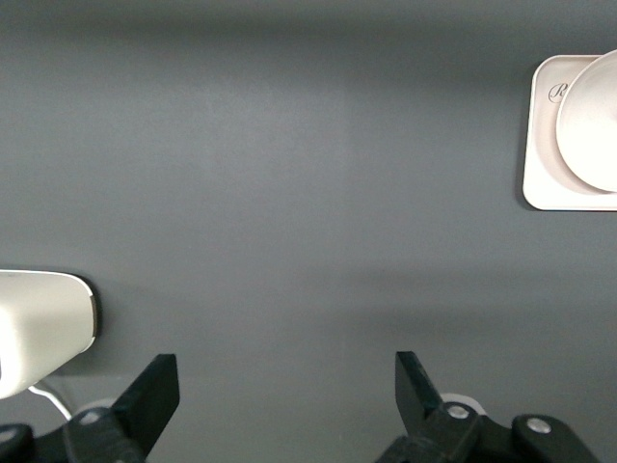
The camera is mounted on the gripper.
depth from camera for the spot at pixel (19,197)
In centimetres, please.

About 58.3 centimetres from the camera.

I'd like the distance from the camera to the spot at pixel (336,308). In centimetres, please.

Roughly 59.6 centimetres.

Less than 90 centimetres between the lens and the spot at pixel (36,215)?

Yes.

